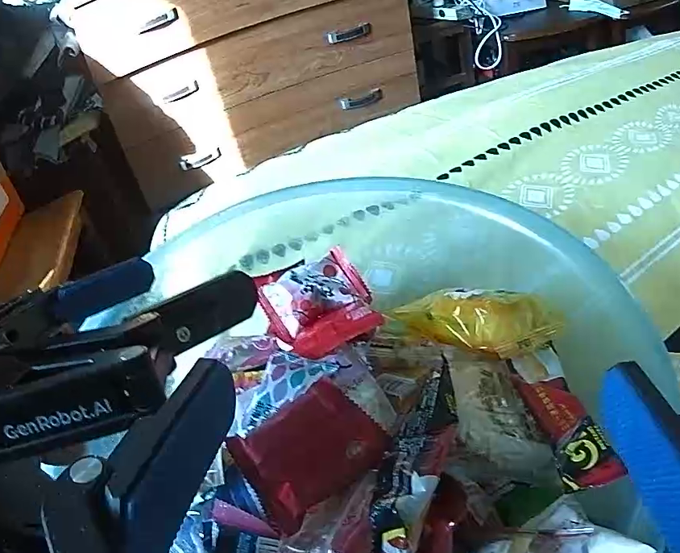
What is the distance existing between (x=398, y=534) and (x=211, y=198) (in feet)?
1.632

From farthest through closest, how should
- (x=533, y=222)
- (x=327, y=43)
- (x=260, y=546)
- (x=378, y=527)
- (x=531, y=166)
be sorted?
(x=327, y=43), (x=531, y=166), (x=533, y=222), (x=260, y=546), (x=378, y=527)

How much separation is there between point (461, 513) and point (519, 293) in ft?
0.574

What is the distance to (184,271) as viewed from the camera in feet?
1.202

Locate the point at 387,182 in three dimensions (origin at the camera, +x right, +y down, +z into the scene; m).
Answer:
(0.034, -0.069, 0.358)

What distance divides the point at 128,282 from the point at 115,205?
0.951 metres

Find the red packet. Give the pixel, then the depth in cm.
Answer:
(319,299), 35.1 cm

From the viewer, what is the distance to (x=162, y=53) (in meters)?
0.948

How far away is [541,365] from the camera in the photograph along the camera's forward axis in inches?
10.55

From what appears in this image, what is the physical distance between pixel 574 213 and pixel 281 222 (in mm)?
294

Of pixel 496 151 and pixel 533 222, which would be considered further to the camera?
pixel 496 151

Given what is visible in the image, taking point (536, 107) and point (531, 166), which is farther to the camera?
point (536, 107)

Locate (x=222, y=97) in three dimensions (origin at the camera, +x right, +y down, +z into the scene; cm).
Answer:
(-28.0, -40.0, 106.6)

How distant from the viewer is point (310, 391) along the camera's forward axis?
256 millimetres

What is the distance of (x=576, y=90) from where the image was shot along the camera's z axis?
61.7 cm

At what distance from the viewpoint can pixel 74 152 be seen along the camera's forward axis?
979 millimetres

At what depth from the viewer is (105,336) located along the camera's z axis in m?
0.142

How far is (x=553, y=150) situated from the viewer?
1.760 ft
